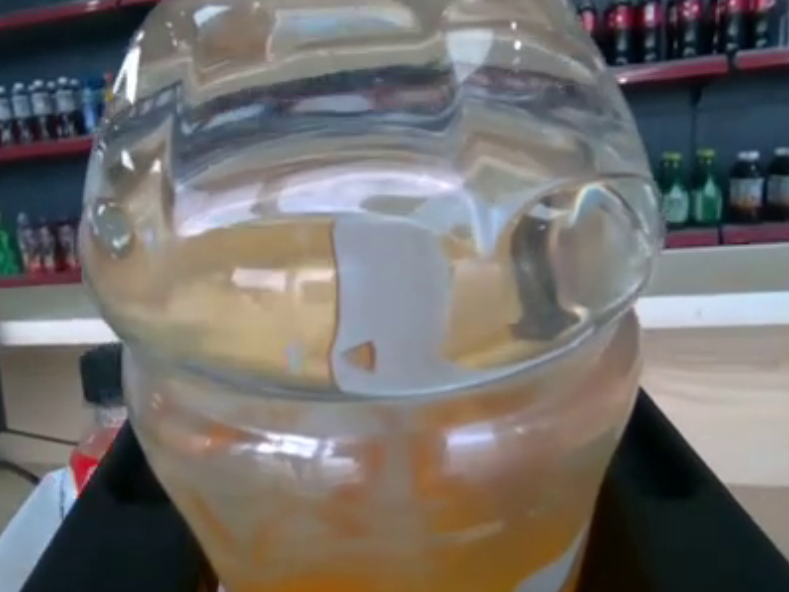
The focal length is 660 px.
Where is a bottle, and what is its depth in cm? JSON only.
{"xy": [744, 173], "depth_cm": 160.5}
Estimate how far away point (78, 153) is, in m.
1.91
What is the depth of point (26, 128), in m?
1.85
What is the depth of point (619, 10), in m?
1.59
